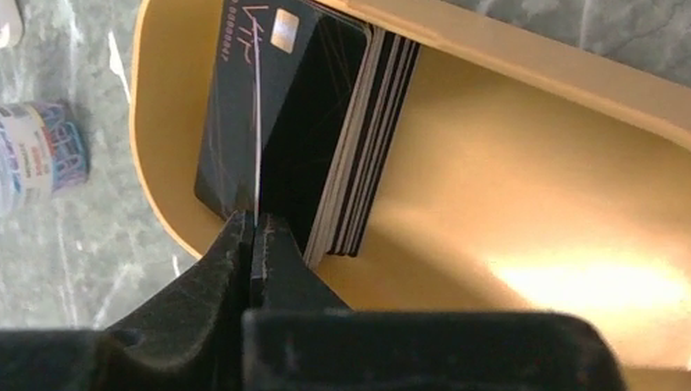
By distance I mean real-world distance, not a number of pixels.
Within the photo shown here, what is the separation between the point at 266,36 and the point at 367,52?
3.1cm

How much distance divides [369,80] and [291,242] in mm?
60

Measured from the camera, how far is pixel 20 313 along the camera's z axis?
1.503ft

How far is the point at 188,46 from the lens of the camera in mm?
204

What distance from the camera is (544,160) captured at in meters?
0.165

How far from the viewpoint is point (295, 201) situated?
0.181m

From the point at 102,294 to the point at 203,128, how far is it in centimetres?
18.8

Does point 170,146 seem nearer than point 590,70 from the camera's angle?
No

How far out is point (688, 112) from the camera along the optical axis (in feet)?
0.397

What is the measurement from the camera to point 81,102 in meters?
0.313

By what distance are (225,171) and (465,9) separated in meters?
0.092

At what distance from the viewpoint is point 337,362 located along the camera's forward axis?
0.033 m

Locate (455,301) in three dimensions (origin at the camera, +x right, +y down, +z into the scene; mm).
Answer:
(32, 31, 187)

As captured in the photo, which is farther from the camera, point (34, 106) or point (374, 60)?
point (34, 106)

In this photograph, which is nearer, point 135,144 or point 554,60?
point 554,60

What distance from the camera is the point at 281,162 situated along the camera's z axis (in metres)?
0.176

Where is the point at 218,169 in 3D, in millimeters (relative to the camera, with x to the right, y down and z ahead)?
(-44, -9, 205)

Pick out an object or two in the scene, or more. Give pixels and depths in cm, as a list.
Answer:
- thin card (255, 142): 18.2 cm
- yellow tray (519, 73): 12.2 cm
- cards (353, 142): 17.4 cm
